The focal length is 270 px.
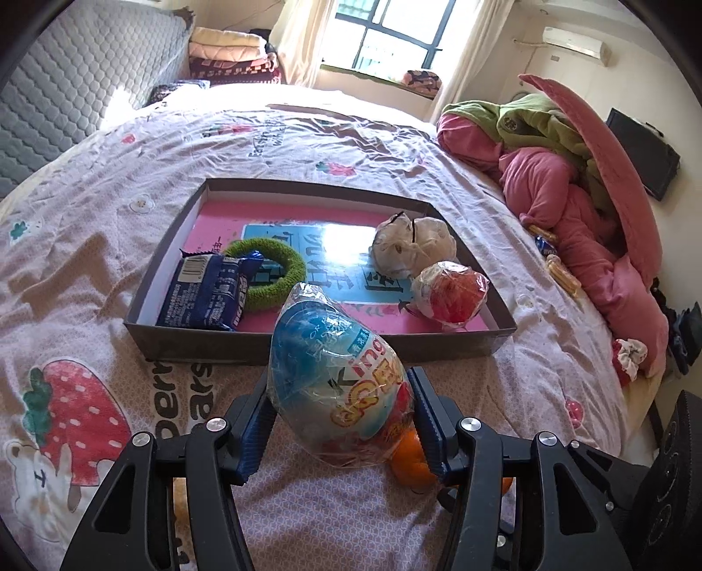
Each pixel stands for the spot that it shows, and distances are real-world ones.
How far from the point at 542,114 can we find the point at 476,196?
0.482 metres

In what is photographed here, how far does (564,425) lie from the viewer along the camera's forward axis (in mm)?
180

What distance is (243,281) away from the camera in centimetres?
17.3

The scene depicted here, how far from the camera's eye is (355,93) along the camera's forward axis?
213.7cm

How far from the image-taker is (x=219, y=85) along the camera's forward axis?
103.1 cm

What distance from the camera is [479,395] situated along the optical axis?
0.623 feet

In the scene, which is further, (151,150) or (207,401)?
(151,150)

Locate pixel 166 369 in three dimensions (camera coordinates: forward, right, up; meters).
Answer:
(0.148, -0.120, -0.045)

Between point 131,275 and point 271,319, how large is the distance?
0.140 metres

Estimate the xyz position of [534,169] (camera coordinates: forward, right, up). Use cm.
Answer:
(52.9, 49.7, 35.0)

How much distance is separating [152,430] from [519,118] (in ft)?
3.489

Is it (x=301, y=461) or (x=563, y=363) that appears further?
(x=563, y=363)

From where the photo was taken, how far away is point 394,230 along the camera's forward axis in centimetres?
25.3

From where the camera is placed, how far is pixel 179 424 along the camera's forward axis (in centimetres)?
12.6

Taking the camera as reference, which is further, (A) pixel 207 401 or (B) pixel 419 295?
(B) pixel 419 295

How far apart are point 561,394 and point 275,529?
276mm

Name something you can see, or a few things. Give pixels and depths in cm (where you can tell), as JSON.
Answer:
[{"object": "blue snack packet", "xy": [206, 294], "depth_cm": 15.2}, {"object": "red wrapped ball", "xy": [452, 290], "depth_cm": 18.7}, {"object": "dark shallow box", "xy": [308, 200], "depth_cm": 32.0}, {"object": "printed bedsheet", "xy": [110, 246]}, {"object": "plastic-wrapped toy egg", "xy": [338, 387], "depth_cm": 8.0}, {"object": "green knitted ring", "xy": [272, 272]}]

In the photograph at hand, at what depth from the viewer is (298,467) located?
0.134 metres
